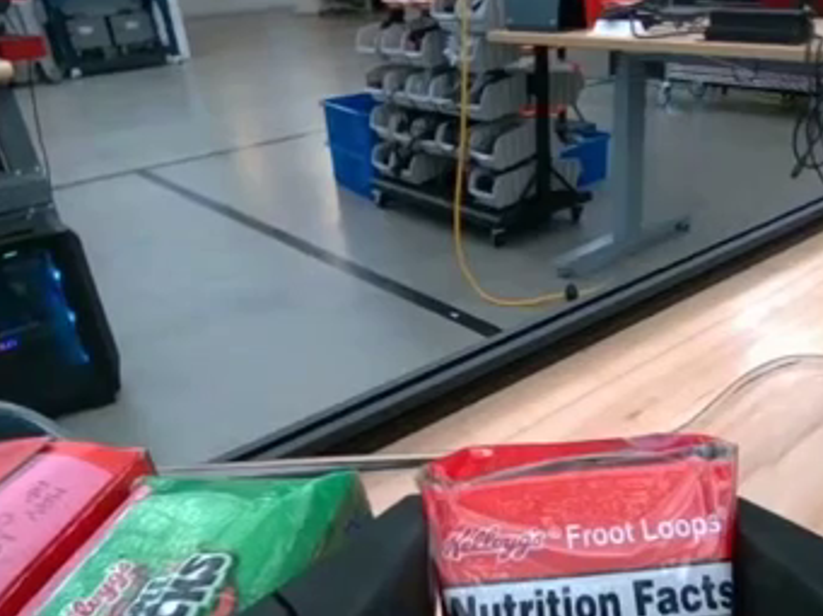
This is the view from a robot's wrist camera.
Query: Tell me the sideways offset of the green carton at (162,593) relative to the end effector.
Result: From here, 52 mm left.
